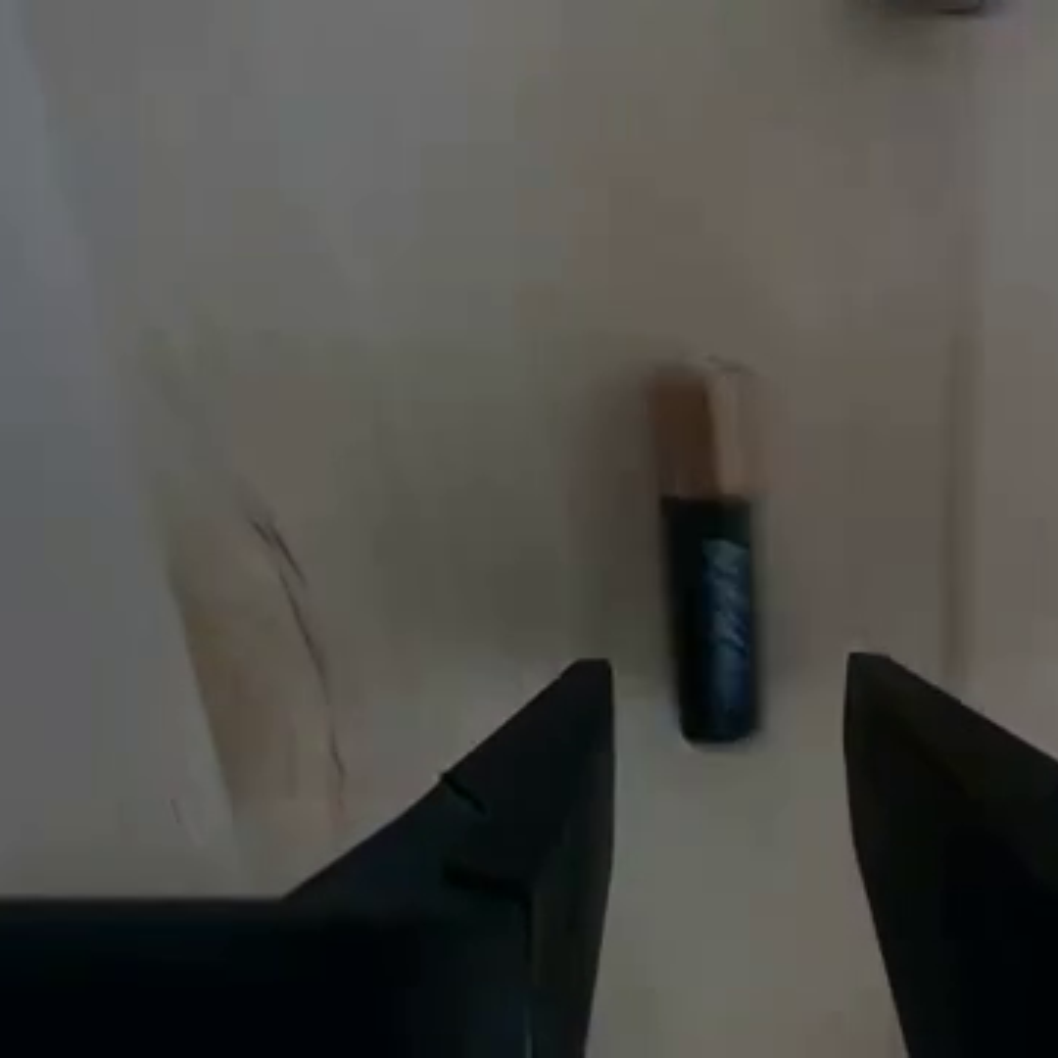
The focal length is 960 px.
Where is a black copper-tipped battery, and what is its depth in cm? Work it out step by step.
Pixel: (703, 392)
Endpoints: (700, 366), (714, 742)
Span in the image = sqrt((714 - 700)^2 + (742 - 366)^2) = 376 px
Actual span: about 4.3 cm
Depth = focal length * actual span / span in the image = 960 * 4.3 / 376 = 11.0 cm
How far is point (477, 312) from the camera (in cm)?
10.2
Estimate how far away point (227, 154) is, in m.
0.096
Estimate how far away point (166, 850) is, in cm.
12.2
